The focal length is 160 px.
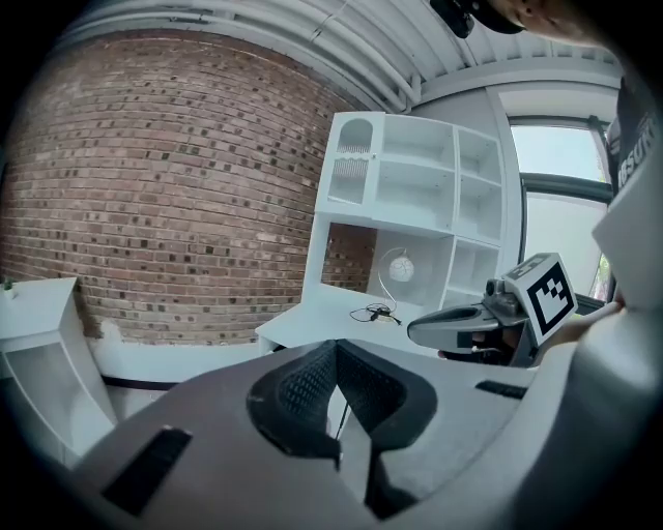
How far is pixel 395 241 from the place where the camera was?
142.6 centimetres

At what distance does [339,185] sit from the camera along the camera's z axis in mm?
782

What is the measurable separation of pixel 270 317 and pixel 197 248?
2.135ft

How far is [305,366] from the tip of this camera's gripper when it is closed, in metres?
0.046

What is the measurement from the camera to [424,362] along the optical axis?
64 mm

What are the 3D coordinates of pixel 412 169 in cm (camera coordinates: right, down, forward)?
(43.2, -51.7, 71.9)

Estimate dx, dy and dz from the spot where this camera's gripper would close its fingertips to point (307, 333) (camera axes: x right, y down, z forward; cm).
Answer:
(-10.8, 21.7, 46.2)

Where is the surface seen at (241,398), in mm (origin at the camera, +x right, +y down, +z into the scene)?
(-34, 50, 42)

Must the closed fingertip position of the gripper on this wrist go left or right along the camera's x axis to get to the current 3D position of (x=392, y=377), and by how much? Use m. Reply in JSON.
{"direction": "right", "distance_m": 0.017}

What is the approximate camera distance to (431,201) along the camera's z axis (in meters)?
0.871

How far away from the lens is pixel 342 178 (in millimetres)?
772

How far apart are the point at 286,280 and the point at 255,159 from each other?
80.7 cm

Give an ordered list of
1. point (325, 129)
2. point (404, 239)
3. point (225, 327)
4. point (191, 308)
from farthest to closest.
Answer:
point (404, 239) → point (325, 129) → point (225, 327) → point (191, 308)

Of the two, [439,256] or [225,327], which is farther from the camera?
[225,327]

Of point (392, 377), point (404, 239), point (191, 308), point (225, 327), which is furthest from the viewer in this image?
point (404, 239)

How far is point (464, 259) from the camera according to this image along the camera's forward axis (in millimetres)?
847

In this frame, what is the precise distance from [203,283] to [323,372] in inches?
39.33

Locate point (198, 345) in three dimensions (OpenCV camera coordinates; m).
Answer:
(-0.872, 0.527, 0.760)

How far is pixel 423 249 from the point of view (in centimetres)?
109.8

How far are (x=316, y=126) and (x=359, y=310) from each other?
1.351 meters

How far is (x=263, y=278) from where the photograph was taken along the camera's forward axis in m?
0.968

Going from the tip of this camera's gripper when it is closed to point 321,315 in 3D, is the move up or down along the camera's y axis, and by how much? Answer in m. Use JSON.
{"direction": "down", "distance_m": 0.206}

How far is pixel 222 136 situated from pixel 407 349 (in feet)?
4.734

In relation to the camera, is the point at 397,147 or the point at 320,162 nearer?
the point at 397,147

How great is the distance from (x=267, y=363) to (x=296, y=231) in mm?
1036

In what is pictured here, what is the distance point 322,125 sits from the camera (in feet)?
3.201

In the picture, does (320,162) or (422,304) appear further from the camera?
(320,162)
